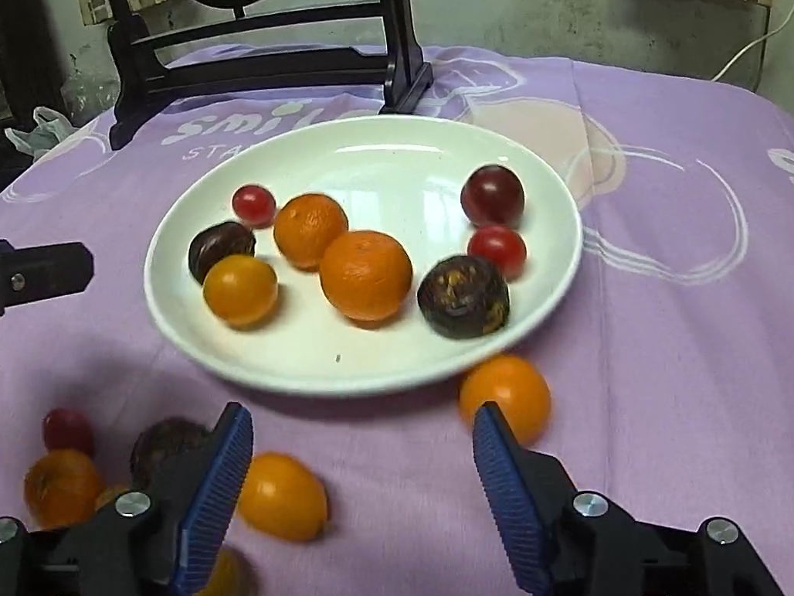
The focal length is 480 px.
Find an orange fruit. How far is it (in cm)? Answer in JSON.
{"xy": [312, 223], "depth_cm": 26.0}
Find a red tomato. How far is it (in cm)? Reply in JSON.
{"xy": [497, 243], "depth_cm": 23.7}
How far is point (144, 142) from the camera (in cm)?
47.1
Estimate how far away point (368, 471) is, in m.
0.19
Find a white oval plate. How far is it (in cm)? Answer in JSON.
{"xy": [398, 174], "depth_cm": 33.7}
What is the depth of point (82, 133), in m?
0.53
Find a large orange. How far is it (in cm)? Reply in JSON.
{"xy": [363, 268], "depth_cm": 22.3}
